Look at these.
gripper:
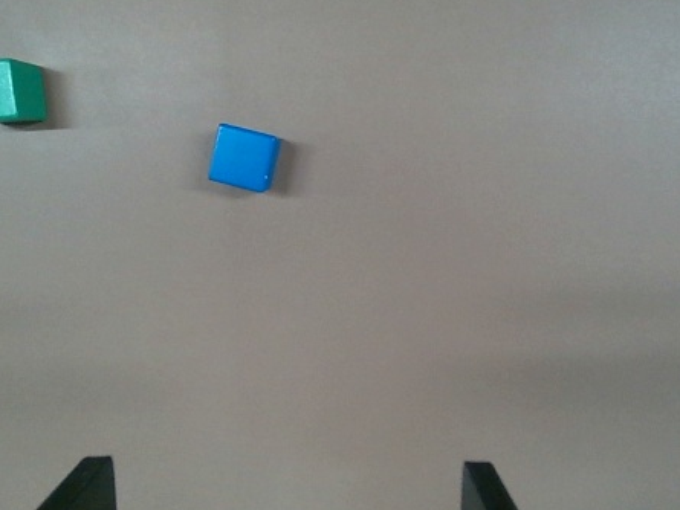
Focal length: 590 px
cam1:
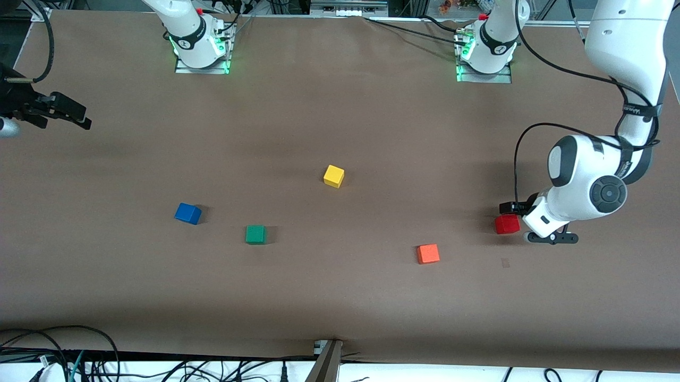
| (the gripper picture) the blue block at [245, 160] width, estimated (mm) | 55 |
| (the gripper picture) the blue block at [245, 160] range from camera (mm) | 505 |
